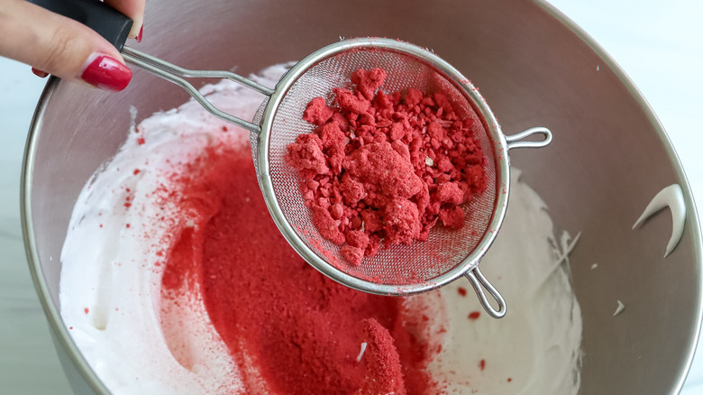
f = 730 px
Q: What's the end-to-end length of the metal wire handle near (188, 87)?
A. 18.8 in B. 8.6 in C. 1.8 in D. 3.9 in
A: C
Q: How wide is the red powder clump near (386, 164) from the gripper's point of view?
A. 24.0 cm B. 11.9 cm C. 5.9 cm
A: C
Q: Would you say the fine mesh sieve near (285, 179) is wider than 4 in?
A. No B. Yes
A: A
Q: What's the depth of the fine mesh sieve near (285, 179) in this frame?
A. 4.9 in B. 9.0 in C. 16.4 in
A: B
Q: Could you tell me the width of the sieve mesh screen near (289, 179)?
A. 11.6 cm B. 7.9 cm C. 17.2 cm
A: B
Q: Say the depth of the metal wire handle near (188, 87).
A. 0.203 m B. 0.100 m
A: A
